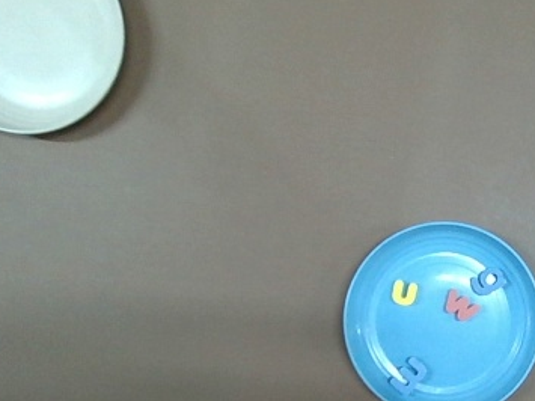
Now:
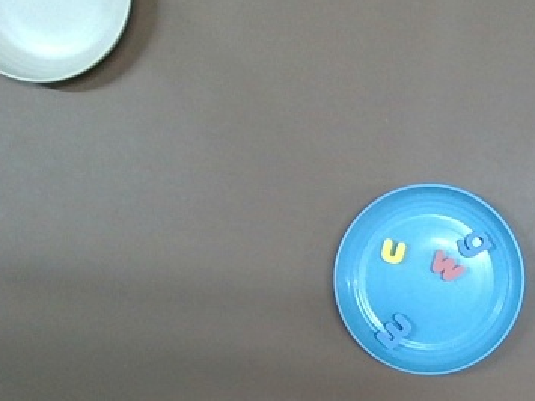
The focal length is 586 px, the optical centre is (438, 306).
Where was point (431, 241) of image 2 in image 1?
[444, 281]
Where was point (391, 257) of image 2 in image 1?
[402, 298]
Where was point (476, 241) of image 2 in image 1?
[491, 279]
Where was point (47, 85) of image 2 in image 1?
[38, 136]
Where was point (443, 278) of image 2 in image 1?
[458, 318]
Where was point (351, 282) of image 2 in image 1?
[362, 329]
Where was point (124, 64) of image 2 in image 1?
[117, 111]
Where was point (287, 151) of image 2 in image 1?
[289, 193]
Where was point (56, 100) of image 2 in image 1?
[48, 150]
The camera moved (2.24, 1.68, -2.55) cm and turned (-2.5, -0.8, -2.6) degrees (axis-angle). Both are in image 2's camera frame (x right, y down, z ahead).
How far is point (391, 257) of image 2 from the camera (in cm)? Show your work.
Same point in image 1: (402, 298)
Lens distortion: small
Corrected for the turn = (402, 298) rotated by (2.5, 0.8, 2.6) degrees = (411, 271)
Parallax in x = 411 - 391 = 20 px
Pixels from centre = 411 - 438 = -27 px
Depth = (focal length × move right - pixels from centre × move ahead) / parallax = (586 × 2.24 - (-27) × (-2.55)) / 20 = (1312.64 - 68.85) / 20 = 1243.79 / 20 = 62.2 cm
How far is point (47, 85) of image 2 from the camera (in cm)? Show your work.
Same point in image 1: (38, 136)
Lens distortion: too large to triangulate
Depth by eye ≈ 61.9 cm
